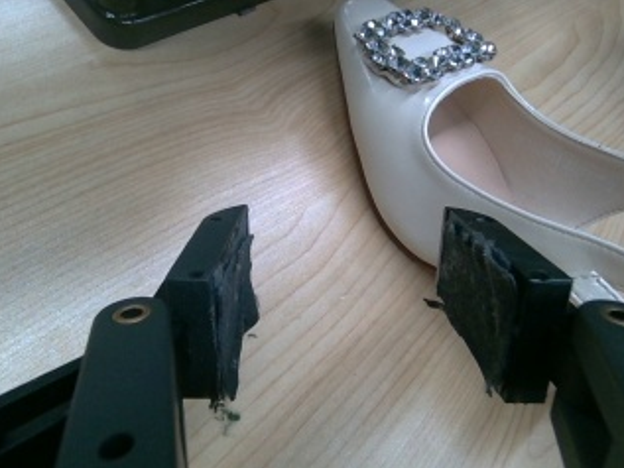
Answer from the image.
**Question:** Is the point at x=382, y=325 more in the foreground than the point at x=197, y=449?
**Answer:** nope

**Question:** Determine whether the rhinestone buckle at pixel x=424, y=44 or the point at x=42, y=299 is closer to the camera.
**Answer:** the point at x=42, y=299

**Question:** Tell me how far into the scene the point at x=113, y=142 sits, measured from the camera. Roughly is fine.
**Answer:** 154 mm

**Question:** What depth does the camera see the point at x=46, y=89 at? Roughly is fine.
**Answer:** 152 mm

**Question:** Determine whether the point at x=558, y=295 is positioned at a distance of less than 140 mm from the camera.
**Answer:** yep

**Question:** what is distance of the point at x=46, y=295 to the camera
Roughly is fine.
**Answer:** 127 mm

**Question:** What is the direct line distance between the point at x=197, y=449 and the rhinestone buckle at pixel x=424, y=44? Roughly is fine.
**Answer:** 170 mm

